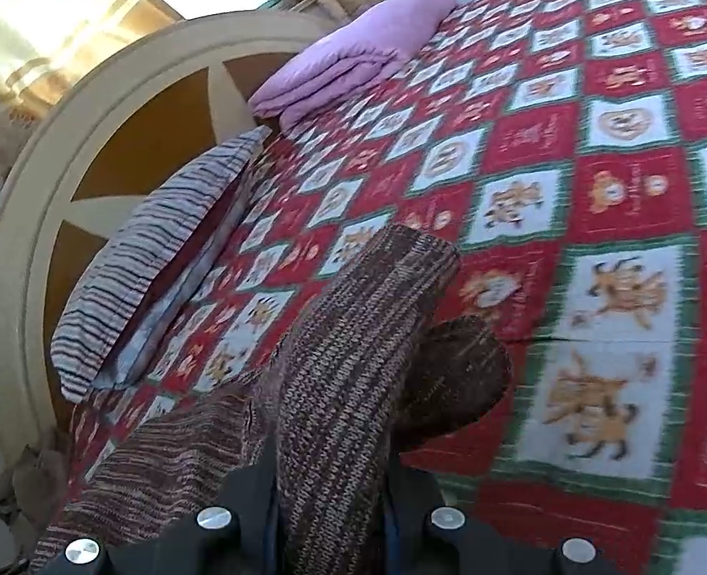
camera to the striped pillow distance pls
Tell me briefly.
The depth is 697mm.
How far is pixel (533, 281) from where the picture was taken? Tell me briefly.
Depth: 269mm.
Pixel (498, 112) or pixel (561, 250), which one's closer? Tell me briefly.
Pixel (561, 250) is closer.
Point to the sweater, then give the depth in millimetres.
(349, 372), 99mm
